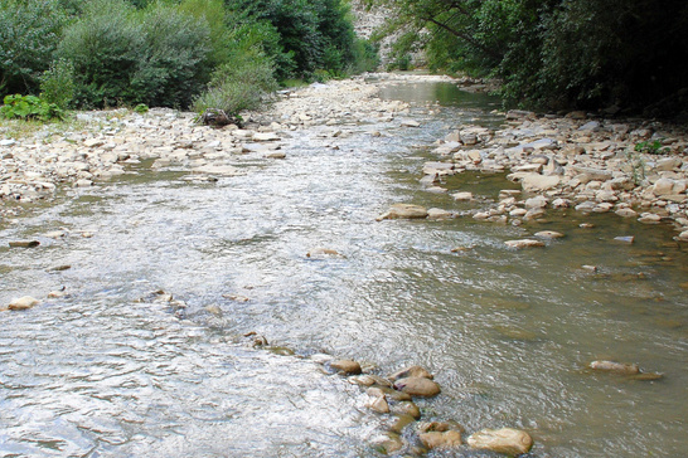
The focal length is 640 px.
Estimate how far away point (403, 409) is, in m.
3.271
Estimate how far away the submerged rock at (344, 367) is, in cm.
367.6
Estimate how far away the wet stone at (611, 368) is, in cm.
360.2
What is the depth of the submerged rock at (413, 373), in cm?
355.9
